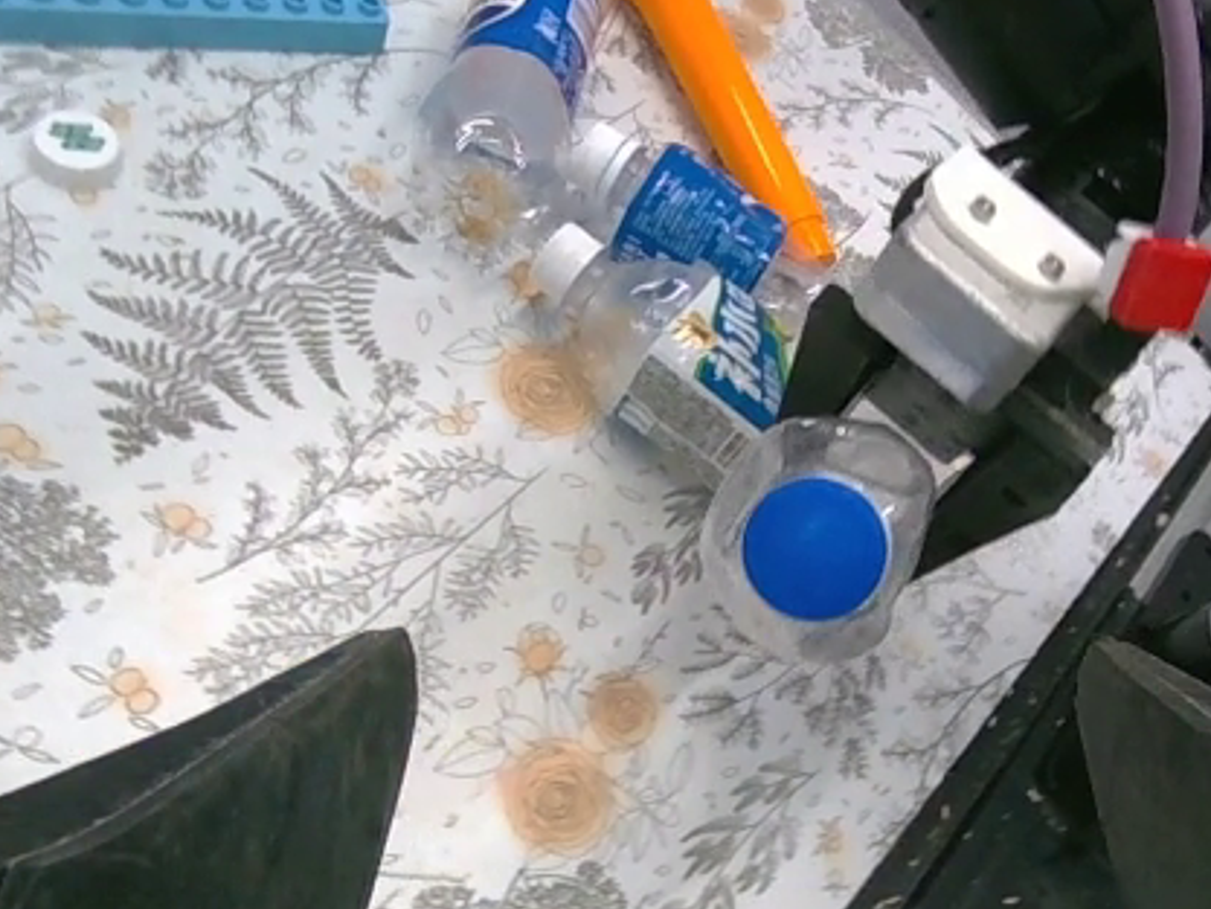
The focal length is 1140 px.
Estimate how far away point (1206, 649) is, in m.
0.503
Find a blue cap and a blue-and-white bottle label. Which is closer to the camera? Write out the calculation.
Blue cap: pixel (817, 538), depth ≈ 23.1 cm
Blue-and-white bottle label: pixel (532, 1), depth ≈ 49.2 cm
Comparison: 23.1 < 49.2
Closer: blue cap
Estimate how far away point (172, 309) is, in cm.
42.4
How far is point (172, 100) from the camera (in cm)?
46.4
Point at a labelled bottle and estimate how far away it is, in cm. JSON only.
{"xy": [500, 108], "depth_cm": 45.6}
